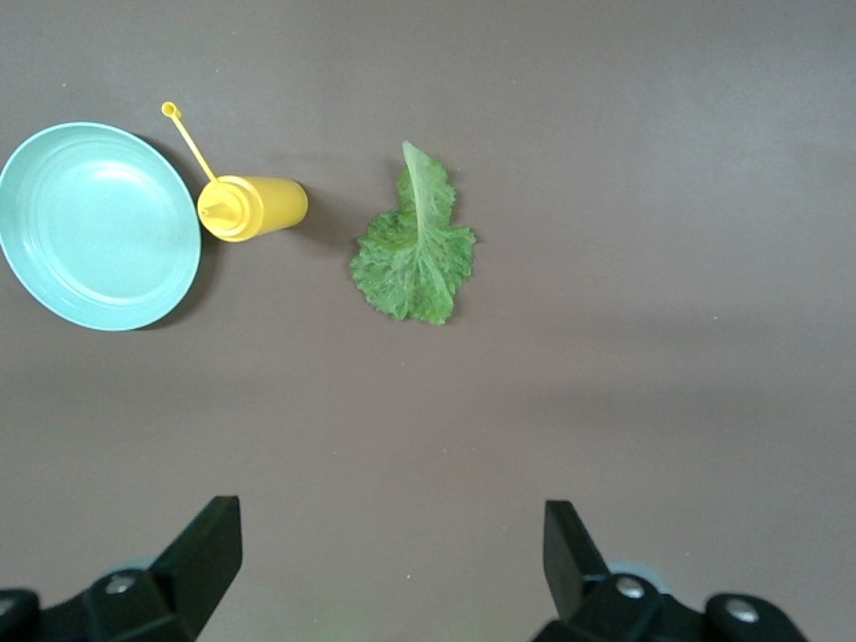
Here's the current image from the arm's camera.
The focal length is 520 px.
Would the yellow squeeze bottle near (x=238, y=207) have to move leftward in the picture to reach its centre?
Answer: no
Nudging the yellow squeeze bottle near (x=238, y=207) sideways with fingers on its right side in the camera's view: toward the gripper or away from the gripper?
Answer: away from the gripper
